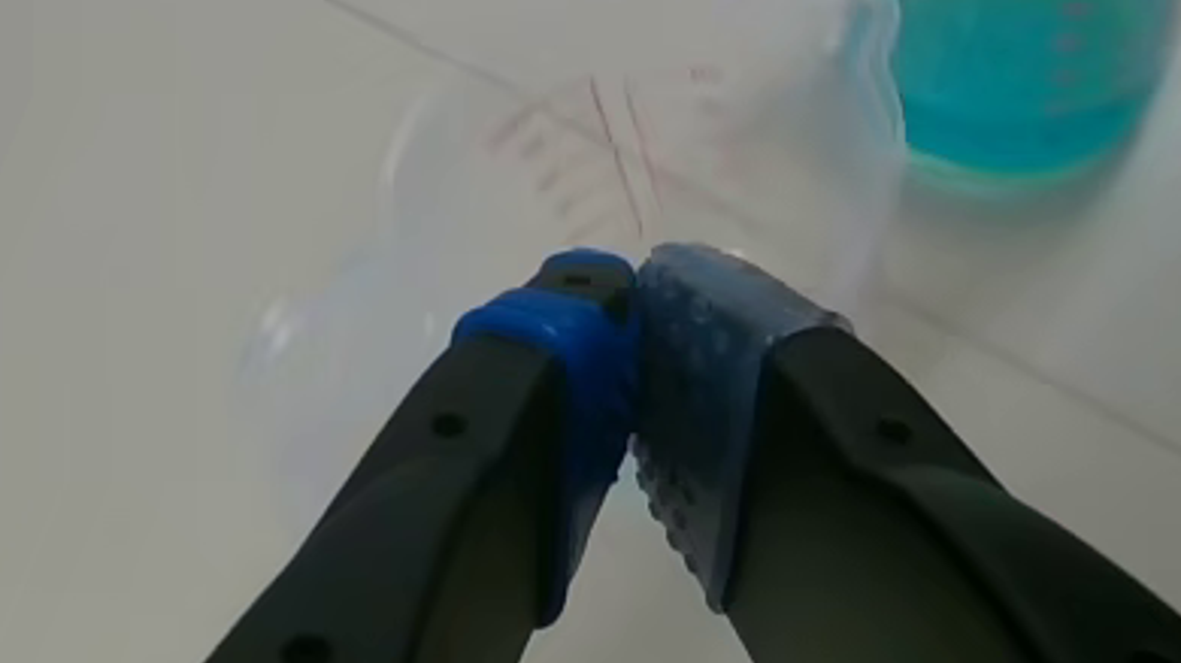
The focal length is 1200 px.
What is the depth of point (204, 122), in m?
0.373
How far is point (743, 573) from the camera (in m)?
0.101
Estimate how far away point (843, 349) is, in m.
0.094
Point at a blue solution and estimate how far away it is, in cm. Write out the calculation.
Position in the image: (1034, 43)
Edges: (897, 49), (1167, 49)
Size in pixels = 1167 − 897 = 270 px
Physical size ≈ 6.3 cm
Distance = focal length × physical size ÷ size in pixels = 1200 × 6.3 ÷ 270 = 28.0 cm
